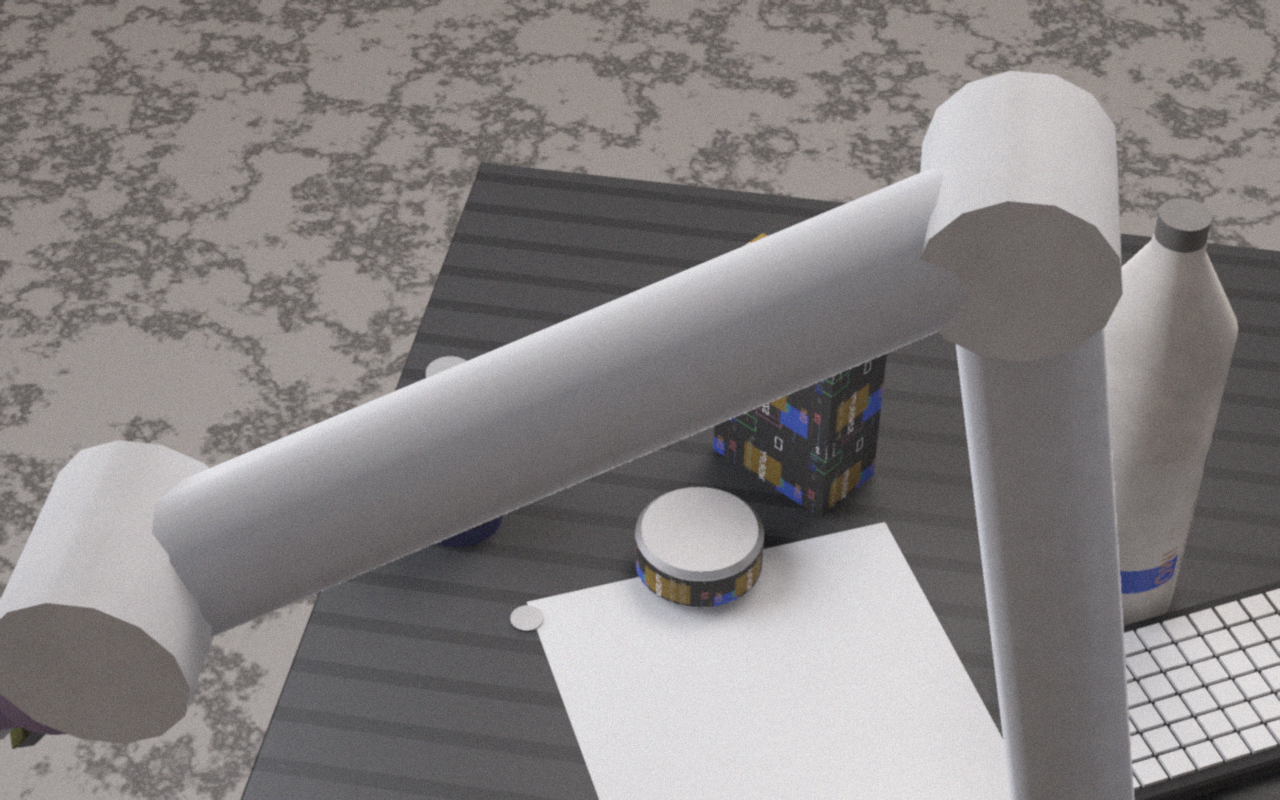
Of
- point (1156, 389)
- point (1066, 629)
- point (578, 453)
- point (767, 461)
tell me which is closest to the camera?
point (578, 453)

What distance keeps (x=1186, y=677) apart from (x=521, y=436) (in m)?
0.848

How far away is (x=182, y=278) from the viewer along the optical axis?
10.268ft

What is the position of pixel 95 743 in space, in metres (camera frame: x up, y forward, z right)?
(-0.387, 2.526, -0.613)

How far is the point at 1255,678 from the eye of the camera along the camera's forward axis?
140.9 centimetres

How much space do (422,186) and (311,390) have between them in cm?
45.9

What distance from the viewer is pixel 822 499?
1.521 metres

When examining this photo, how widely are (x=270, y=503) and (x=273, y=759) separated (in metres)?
0.747

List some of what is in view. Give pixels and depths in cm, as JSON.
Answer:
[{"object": "coin", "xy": [527, 618], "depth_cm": 146.1}, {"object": "can", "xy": [699, 547], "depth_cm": 146.4}]

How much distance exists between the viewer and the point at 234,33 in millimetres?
3581

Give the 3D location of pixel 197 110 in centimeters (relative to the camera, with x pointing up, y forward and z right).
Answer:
(44.2, 342.5, -67.5)

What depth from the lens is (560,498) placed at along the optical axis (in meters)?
1.546

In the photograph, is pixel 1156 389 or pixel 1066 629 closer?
pixel 1066 629

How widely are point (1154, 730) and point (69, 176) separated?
230.5cm

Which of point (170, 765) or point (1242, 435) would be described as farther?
point (170, 765)

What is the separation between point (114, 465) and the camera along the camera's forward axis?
2.231 ft

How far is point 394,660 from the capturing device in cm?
143.7

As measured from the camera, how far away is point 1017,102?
0.694 meters
